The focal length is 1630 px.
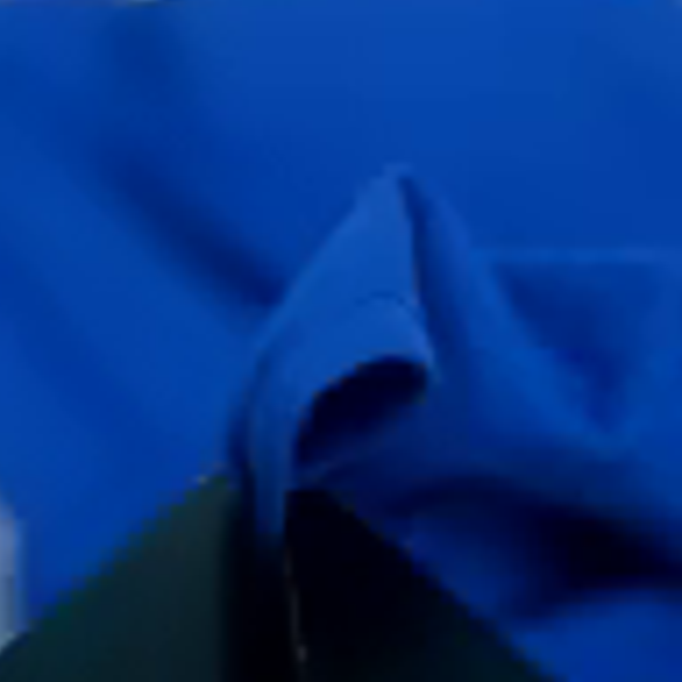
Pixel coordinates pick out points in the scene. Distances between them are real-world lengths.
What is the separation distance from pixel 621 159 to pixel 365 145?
84 mm

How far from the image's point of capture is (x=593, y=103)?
20.72 inches

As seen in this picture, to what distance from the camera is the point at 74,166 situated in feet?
1.864

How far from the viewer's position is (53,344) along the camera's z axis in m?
0.544

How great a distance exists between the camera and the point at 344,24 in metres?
0.559

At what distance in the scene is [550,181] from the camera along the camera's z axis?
523 millimetres

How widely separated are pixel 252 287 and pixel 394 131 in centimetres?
7.0

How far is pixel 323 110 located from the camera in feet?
1.805

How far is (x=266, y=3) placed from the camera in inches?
22.45

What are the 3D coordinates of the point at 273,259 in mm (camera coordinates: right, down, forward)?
(-22, -27, 538)

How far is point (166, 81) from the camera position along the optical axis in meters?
0.572

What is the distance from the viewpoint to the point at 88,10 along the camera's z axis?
1.940ft

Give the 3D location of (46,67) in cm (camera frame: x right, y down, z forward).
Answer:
(-10.7, -9.9, 58.5)

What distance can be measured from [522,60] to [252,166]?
3.80 inches

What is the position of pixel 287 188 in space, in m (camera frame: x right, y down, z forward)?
(-0.018, -0.051, 0.546)
